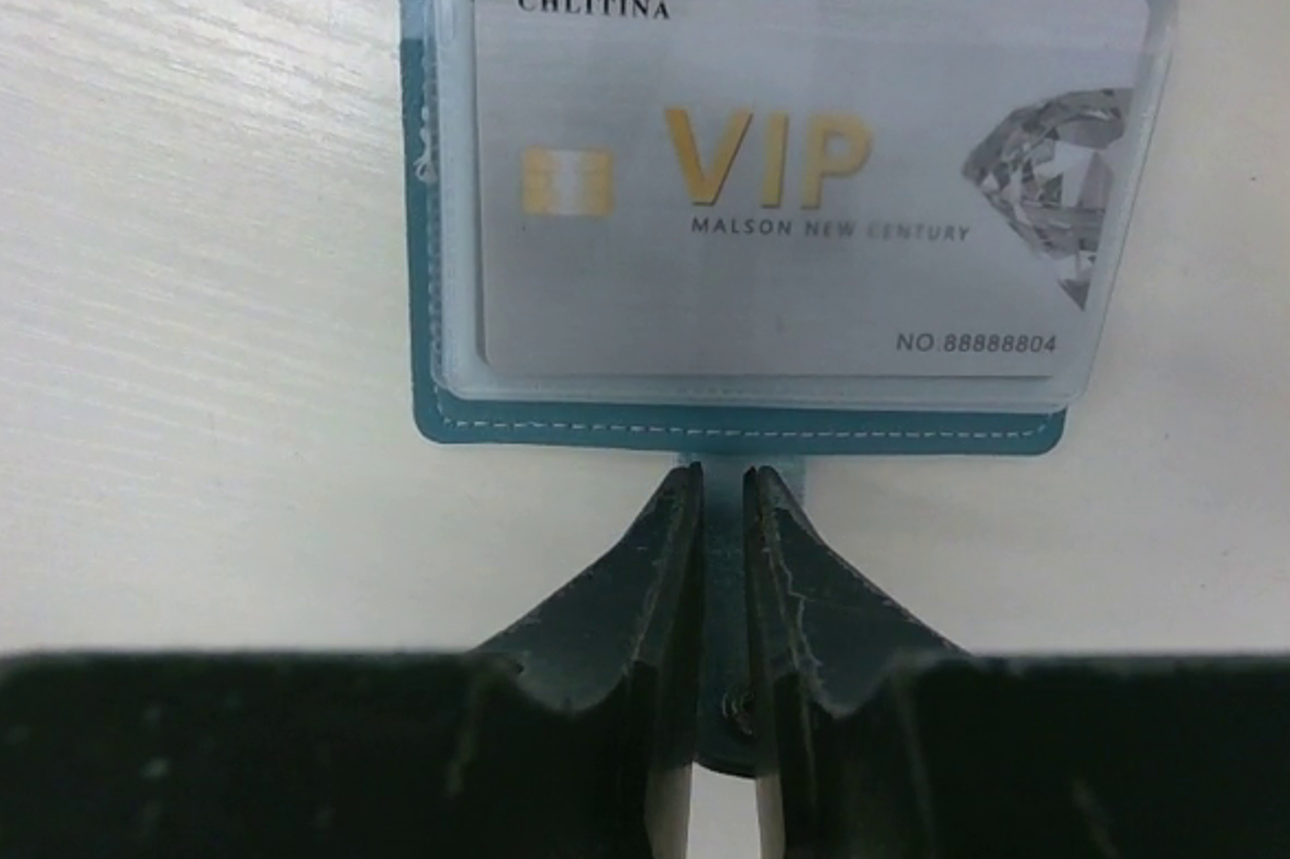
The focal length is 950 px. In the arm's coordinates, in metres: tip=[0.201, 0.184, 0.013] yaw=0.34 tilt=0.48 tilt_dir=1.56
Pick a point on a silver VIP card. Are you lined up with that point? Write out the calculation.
Silver VIP card: at (803, 148)
Going straight down, the gripper lands at: (721, 483)
Gap right in the image: about 0.010 m
Gap up in the image: about 0.054 m
Image right, in the arm's axes = (cos(yaw), sin(yaw)) = (cos(0.34), sin(0.34)) = (0.943, 0.333)
Image up, in the arm's axes = (-sin(yaw), cos(yaw)) = (-0.333, 0.943)
Move = gap right * image right + gap up * image up = 0.010 * (0.943, 0.333) + 0.054 * (-0.333, 0.943) = (-0.009, 0.054) m
Goal = tip + move = (0.201, 0.184) + (-0.009, 0.054) = (0.192, 0.238) m
Length of the move = sqrt((-0.009)^2 + 0.054^2) = 0.055 m
Lined up (within 0.02 m)? 0.055 >= 0.02, so no
